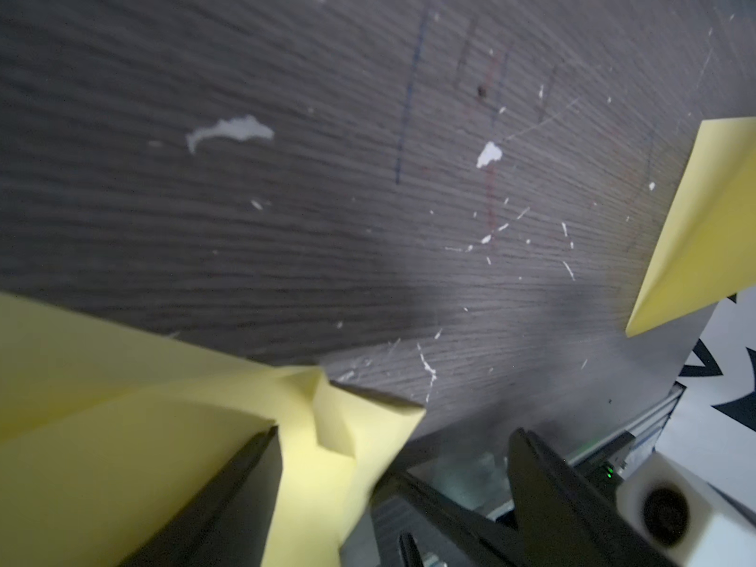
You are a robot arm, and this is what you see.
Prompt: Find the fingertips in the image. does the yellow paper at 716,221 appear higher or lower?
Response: higher

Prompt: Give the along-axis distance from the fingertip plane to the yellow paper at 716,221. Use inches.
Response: 6.5 inches

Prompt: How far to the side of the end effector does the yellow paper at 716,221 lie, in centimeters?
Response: right 24.7 centimeters

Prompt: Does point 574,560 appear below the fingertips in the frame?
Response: yes

